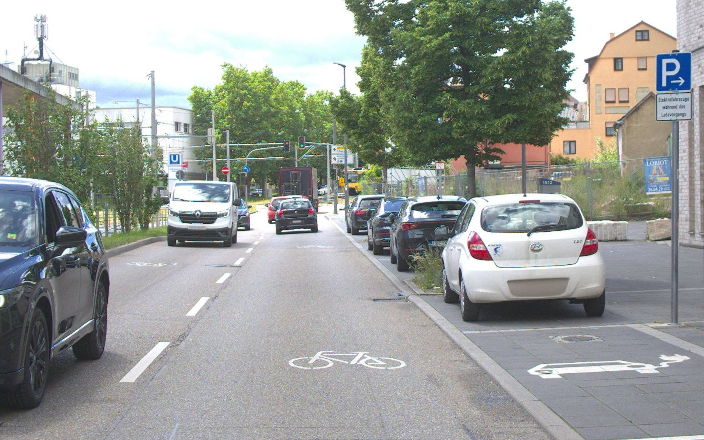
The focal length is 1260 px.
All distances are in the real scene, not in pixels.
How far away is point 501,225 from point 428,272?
4434 millimetres

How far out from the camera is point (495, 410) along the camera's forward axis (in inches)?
361

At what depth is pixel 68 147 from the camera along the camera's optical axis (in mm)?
30827

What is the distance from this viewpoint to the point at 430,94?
2011cm

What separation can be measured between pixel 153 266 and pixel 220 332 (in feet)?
37.8

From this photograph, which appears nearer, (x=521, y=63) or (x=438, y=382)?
(x=438, y=382)

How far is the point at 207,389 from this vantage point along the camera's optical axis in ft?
33.3

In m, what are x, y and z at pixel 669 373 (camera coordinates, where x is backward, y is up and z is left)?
(-10.50, -1.31, -2.67)

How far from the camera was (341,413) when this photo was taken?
29.6ft

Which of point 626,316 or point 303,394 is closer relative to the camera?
point 303,394

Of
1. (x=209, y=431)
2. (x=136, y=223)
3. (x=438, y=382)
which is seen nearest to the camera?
(x=209, y=431)

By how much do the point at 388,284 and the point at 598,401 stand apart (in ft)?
40.7

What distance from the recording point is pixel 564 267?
47.7 ft

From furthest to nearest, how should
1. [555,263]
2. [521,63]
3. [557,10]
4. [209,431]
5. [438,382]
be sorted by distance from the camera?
1. [557,10]
2. [521,63]
3. [555,263]
4. [438,382]
5. [209,431]

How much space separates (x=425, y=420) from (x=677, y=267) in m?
14.9

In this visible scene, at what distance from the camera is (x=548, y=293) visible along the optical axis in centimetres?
1452

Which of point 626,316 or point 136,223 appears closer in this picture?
point 626,316

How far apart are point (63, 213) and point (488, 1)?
373 inches

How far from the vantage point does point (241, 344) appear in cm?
1309

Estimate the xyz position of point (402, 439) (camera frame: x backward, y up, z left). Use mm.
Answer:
(-8122, -1439, -344)

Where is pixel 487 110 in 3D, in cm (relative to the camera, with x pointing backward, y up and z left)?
(-1904, 159, -209)

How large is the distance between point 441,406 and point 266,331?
517 cm

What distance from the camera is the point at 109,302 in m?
11.7
